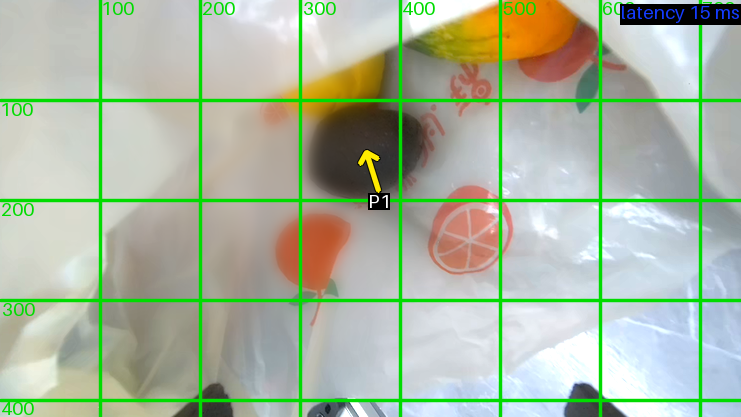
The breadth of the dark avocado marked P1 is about 72 mm.
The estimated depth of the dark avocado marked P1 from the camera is 201 mm.
